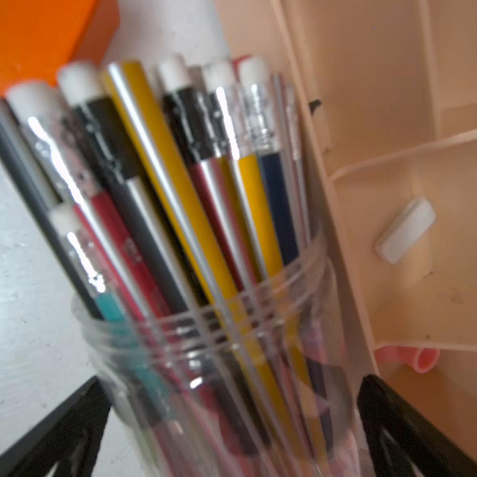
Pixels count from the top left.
Work out how much the end effector should move sideways and vertically to point at the orange block. Report lengths in inches. Leave out the unit. Count right and up as positive.

[-2.7, +4.0]

How far across, left or right, is the beige organiser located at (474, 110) from the jaws in inches? Leave out the unit. Use signs: + is right.

+3.1

Vertically, in the gripper's view, how far is the beige organiser from the jaws' center line in inches? Leave out the unit. Count up as positive.

+3.3

